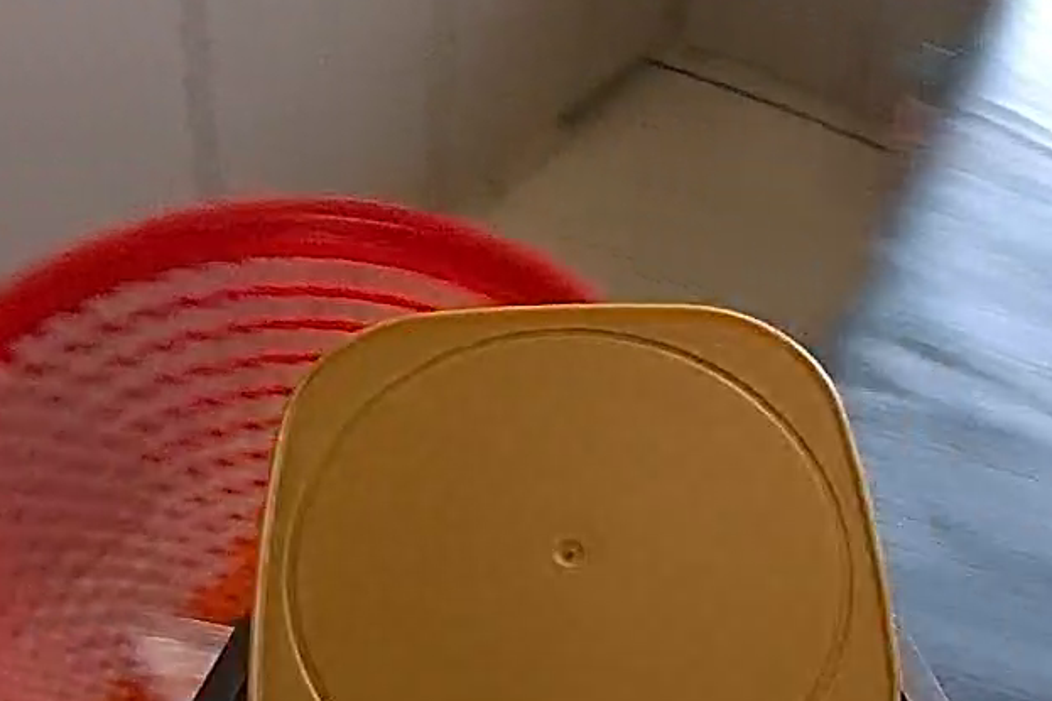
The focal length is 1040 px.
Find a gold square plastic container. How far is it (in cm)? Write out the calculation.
Location: (574, 644)
Edge pixels: (256, 615), (886, 597)
Size in the image = √((886 - 256)² + (615 - 597)²) = 630 px
Physical size ≈ 6.2 cm
Depth = focal length × physical size / size in the image = 1040 × 6.2 / 630 = 10.2 cm
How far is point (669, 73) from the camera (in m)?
1.852
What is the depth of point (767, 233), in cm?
153.3
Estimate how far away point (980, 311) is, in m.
0.303
